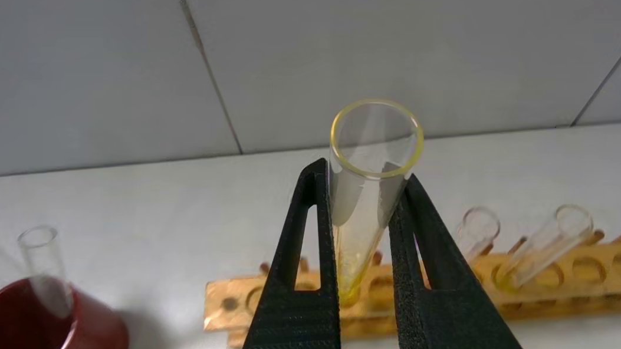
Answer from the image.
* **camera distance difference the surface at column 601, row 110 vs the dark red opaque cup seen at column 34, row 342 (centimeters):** 11.5
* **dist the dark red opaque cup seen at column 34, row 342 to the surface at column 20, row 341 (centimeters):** 1.2
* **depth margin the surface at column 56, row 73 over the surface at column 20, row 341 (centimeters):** 5.2
